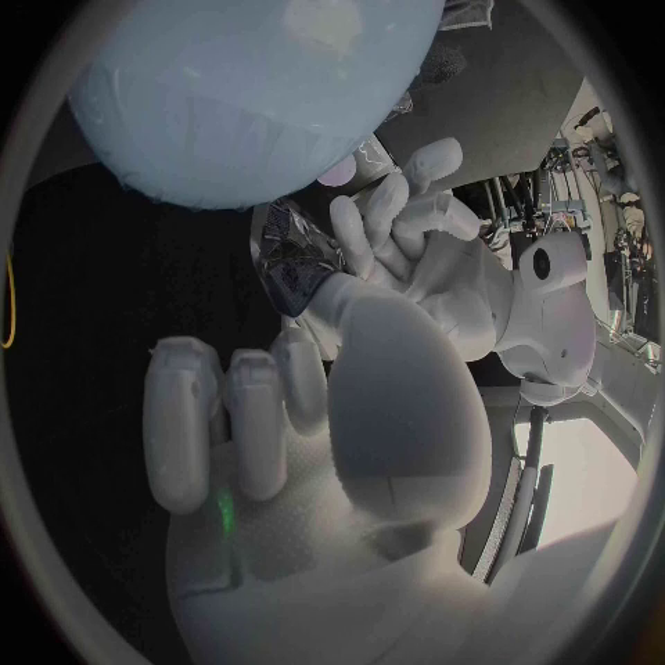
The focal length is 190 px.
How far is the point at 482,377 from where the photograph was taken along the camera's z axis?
228.0 centimetres

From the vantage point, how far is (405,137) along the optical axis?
0.258 metres

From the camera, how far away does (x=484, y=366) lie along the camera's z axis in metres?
2.266
